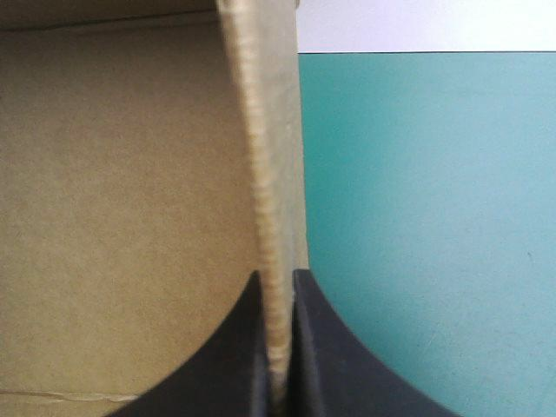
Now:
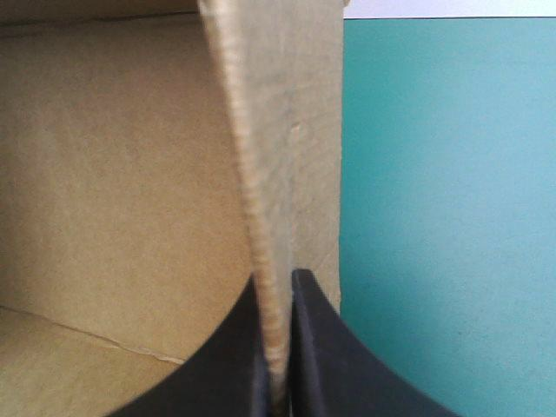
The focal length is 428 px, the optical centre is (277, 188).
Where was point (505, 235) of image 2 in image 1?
[459, 247]
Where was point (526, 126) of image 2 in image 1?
[474, 146]
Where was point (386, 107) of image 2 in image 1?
[347, 132]
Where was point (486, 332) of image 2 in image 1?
[446, 340]
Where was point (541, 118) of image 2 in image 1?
[487, 139]
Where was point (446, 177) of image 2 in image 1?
[405, 196]
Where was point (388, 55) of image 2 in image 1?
[348, 85]
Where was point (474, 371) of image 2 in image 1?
[438, 378]
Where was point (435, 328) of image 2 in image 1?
[400, 339]
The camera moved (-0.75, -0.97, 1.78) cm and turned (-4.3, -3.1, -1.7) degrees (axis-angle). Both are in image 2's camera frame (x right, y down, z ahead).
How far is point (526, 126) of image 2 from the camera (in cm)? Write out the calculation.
Match in image 1: (474, 146)
Lens distortion: small
Corrected for the turn = (474, 146) rotated by (4.3, 3.1, 1.7) degrees = (507, 118)
Disparity in x = 507 - 526 = -19 px
Pixels from centre = 507 - 277 = 230 px
Depth = (focal length * move right - pixels from centre * move ahead) / disparity = (428 * (-0.75) - 230 * 1.78) / (-19) = (-321 - 409.4) / (-19) = -730.4 / (-19) = 38.4 cm
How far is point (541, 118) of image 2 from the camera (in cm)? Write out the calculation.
Match in image 1: (487, 139)
Lens distortion: small
Corrected for the turn = (487, 139) rotated by (4.3, 3.1, 1.7) degrees = (521, 111)
Disparity in x = 521 - 541 = -20 px
Pixels from centre = 521 - 277 = 244 px
Depth = (focal length * move right - pixels from centre * move ahead) / disparity = (428 * (-0.75) - 244 * 1.78) / (-20) = (-321 - 434.32) / (-20) = -755.32 / (-20) = 37.8 cm
